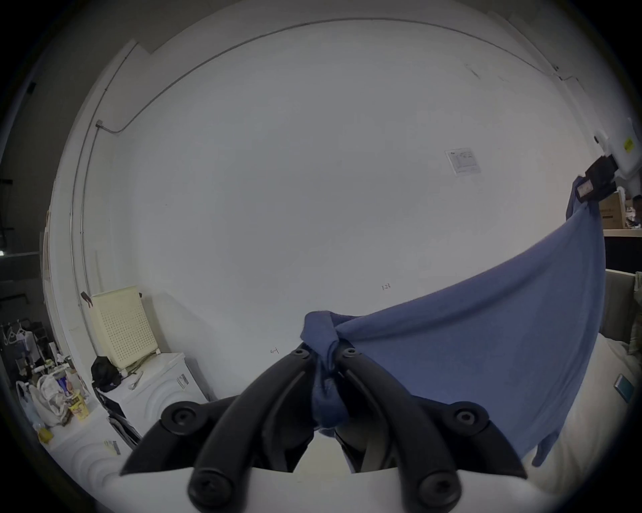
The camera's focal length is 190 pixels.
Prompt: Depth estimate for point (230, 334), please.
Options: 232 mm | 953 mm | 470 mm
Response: 953 mm

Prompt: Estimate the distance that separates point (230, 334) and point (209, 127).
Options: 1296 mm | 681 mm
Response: 1296 mm

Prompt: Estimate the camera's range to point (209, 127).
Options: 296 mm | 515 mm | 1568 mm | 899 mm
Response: 899 mm

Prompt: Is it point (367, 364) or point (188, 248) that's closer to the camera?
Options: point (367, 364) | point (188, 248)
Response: point (367, 364)

